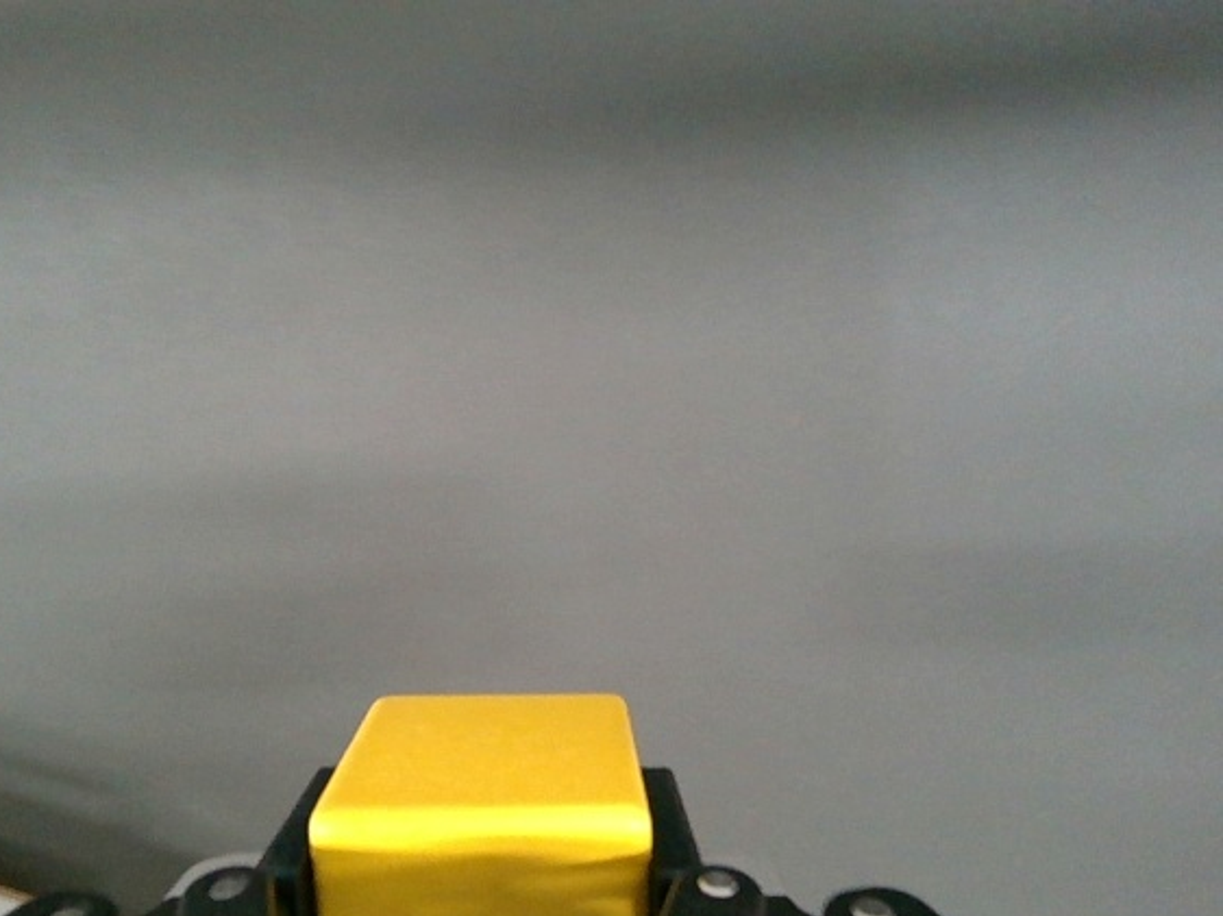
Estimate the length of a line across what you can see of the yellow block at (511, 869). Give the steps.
Physical size ≈ 4.7 cm
Opposite edges: (316, 869), (647, 869)
Apparent size = 647 - 316 = 331 px
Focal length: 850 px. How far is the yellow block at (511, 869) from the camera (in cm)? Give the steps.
Depth = focal length · physical size / apparent size = 850 · 4.7 / 331 = 12.1 cm
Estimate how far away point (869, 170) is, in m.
0.409
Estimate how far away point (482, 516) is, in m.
0.474
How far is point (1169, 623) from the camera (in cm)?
45.9
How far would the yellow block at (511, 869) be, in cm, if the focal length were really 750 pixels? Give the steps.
Depth = focal length · physical size / apparent size = 750 · 4.7 / 331 = 10.6 cm
